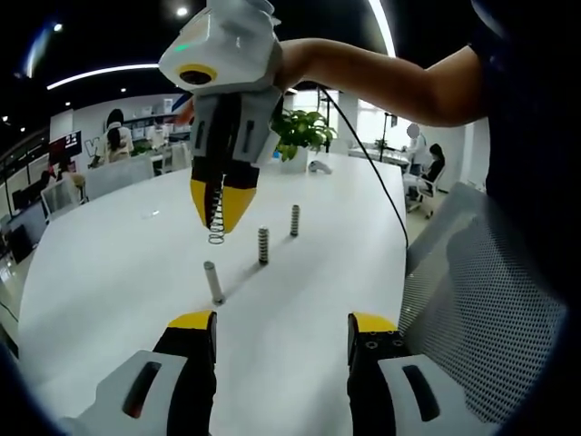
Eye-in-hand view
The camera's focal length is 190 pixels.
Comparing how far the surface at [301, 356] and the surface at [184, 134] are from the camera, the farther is the surface at [184, 134].
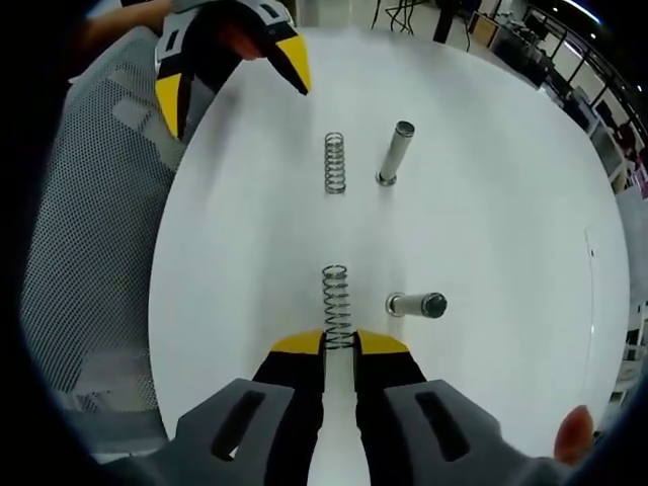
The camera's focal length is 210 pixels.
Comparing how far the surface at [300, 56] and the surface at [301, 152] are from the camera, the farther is the surface at [301, 152].
